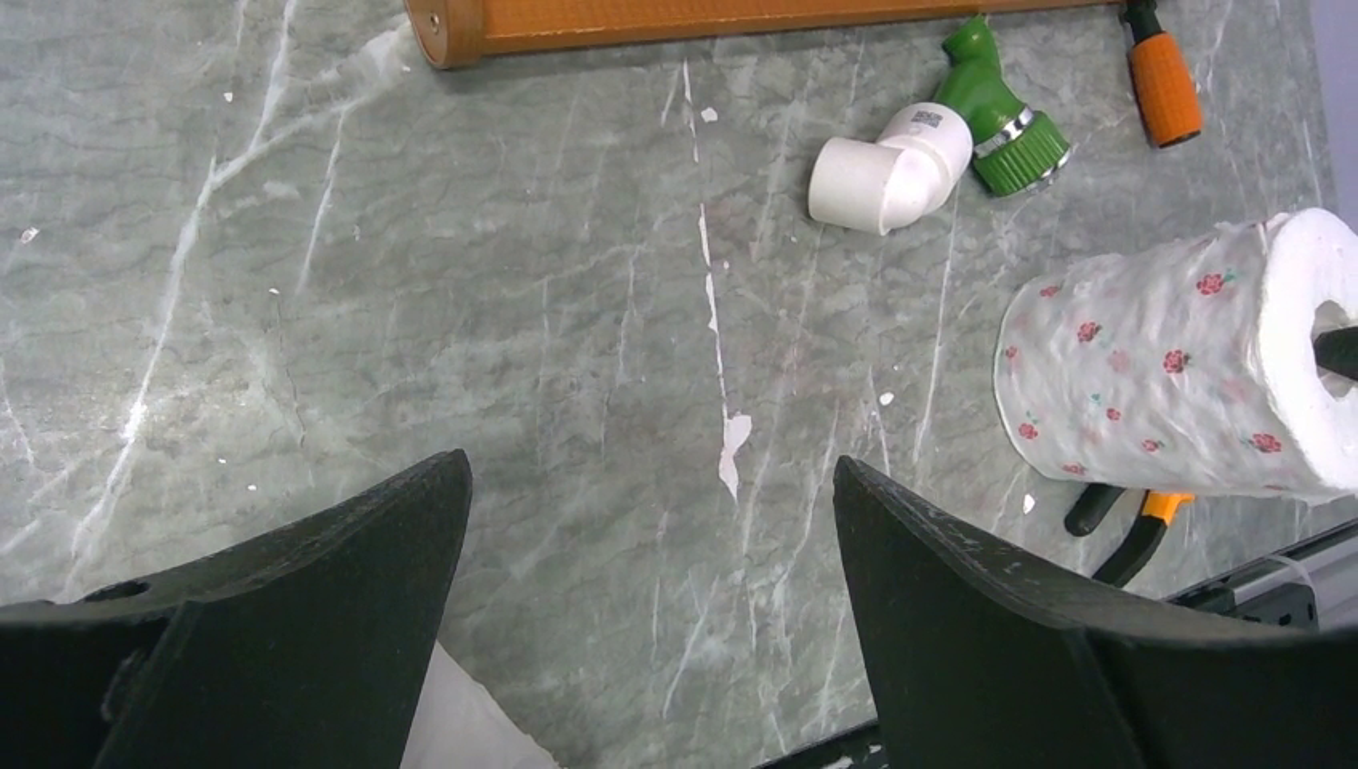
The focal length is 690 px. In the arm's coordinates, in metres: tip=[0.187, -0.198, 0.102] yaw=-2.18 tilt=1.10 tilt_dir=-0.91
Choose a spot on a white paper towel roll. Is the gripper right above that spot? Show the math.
White paper towel roll: pixel (1161, 388)
Going straight down, the gripper lands at: (518, 471)
Gap right in the picture ≈ 0.238 m
Gap up in the picture ≈ 0.035 m
Picture right, in the arm's axes = (cos(yaw), sin(yaw)) = (cos(-2.18), sin(-2.18)) = (-0.572, -0.820)
Picture up, in the arm's axes = (-sin(yaw), cos(yaw)) = (0.820, -0.572)
Move = gap right × picture right + gap up × picture up = 0.238 × (-0.572, -0.820) + 0.035 × (0.820, -0.572) = (-0.107, -0.215) m
New position = tip + move = (0.187, -0.198) + (-0.107, -0.215) = (0.080, -0.413) m
Distance to move = √((-0.107)² + (-0.215)²) = 0.240 m
Lined up (within 0.02 m)? 0.240 ≥ 0.02, so no
